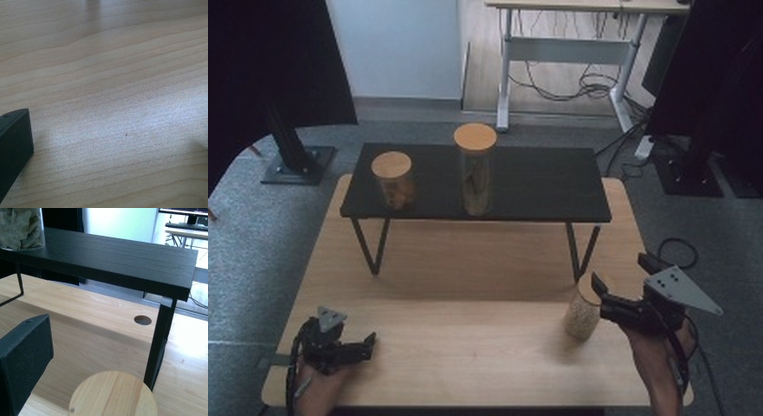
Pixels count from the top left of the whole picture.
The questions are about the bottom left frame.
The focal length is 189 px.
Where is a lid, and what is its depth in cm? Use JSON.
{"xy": [113, 394], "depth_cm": 15.0}
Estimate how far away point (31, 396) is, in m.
0.308
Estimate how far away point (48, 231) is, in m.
0.403
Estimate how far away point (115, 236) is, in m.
1.790
